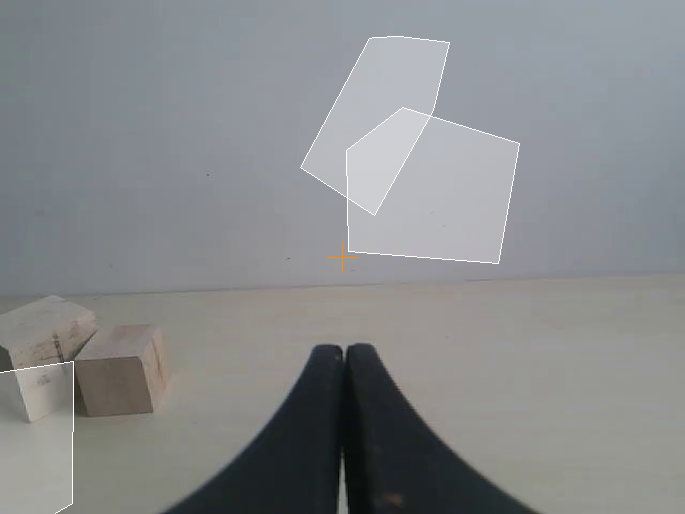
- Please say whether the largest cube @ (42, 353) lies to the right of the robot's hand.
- No
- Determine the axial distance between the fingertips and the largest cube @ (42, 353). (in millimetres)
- 306 millimeters from the fingertips.
